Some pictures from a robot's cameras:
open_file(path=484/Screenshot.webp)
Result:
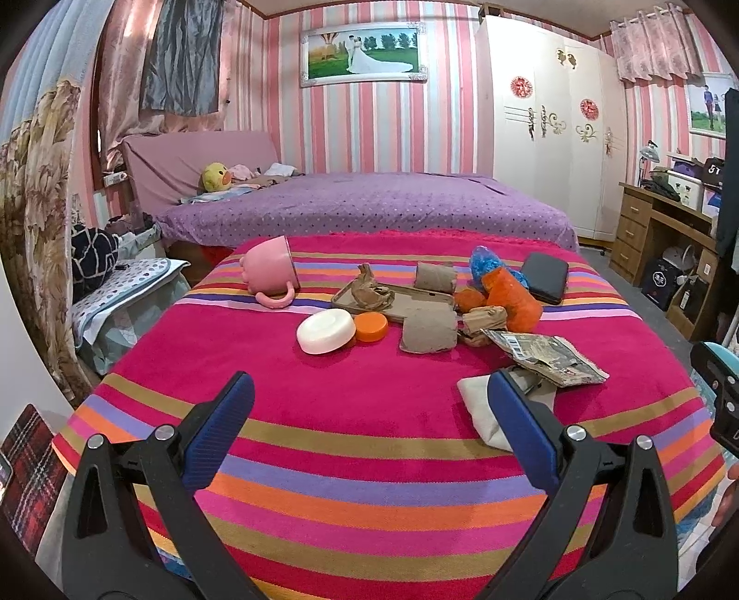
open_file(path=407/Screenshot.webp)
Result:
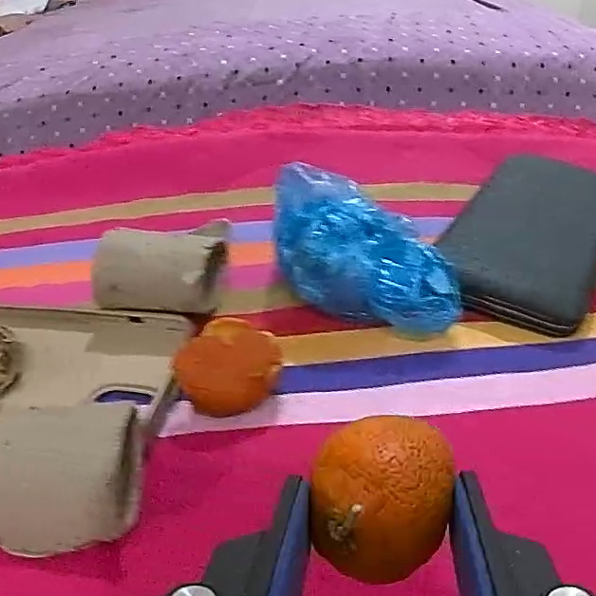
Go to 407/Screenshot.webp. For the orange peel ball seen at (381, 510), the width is 0.028 m.
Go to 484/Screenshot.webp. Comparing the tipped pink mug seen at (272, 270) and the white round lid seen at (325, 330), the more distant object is the tipped pink mug.
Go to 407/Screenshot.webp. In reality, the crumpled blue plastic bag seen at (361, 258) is 0.052 m wide.
